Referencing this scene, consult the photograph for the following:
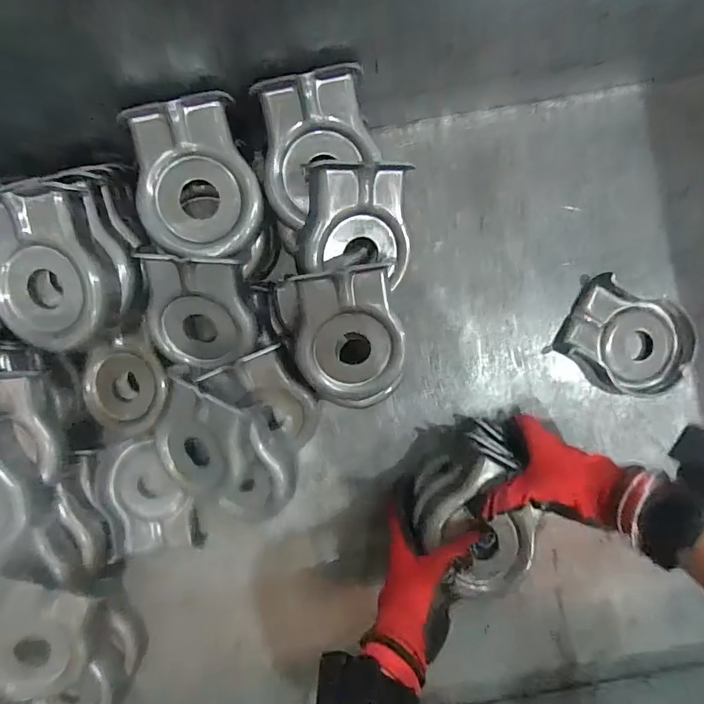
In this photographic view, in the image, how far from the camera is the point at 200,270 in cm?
37.0

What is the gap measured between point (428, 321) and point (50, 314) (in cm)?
34.3

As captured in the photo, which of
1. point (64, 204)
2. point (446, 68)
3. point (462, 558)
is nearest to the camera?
point (64, 204)

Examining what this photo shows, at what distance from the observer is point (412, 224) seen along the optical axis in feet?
1.558

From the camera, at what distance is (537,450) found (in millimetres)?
394

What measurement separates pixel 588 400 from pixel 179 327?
41.9cm

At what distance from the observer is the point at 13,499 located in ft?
1.267

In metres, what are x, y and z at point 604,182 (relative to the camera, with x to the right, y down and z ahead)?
(0.266, -0.178, 0.478)

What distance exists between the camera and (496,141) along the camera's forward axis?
1.550 feet

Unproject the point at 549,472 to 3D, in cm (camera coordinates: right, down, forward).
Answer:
(16.4, 10.0, 37.6)

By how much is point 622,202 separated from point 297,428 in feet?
1.356

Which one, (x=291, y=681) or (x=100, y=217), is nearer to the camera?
(x=100, y=217)

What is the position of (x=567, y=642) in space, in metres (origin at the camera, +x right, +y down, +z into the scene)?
(0.230, 0.311, 0.485)

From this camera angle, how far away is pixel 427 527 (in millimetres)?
403

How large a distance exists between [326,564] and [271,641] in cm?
10.6

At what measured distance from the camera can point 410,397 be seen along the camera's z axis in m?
0.486

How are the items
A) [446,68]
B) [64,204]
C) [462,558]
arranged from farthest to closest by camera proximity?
[446,68]
[462,558]
[64,204]

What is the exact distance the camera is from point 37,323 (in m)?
0.365

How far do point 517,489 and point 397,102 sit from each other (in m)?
0.394

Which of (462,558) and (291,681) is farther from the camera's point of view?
(291,681)

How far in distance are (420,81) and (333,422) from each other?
1.196 feet

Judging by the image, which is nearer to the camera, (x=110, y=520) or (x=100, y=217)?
(x=100, y=217)

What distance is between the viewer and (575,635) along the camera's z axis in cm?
48.5
